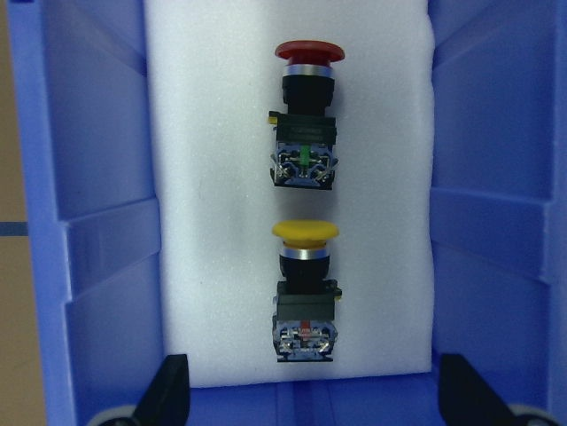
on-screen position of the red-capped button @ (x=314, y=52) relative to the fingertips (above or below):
above
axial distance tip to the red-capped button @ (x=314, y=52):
69 mm
